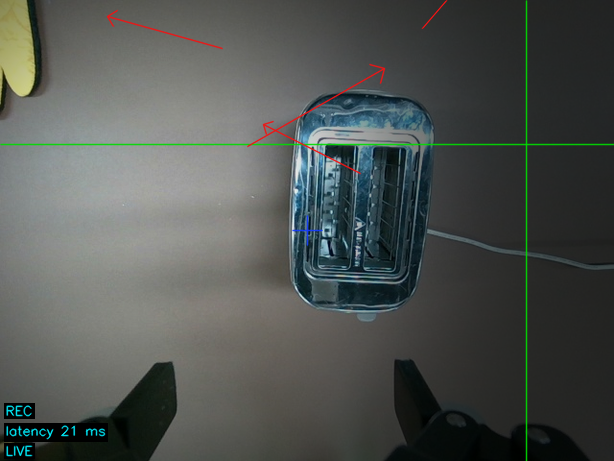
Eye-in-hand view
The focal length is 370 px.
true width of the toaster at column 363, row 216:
15 centimeters.
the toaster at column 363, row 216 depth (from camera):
41 centimeters.
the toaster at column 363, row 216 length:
24 centimeters.
